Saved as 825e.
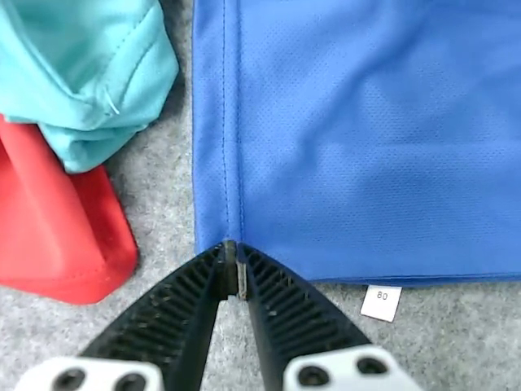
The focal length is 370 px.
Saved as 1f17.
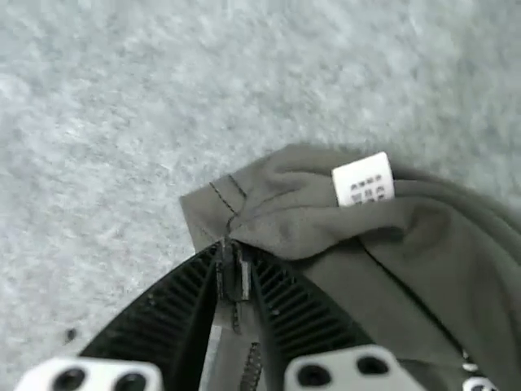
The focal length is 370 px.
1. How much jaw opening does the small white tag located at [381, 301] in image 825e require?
about 1.4 cm
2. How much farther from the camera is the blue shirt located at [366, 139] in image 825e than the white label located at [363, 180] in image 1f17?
2.6 cm
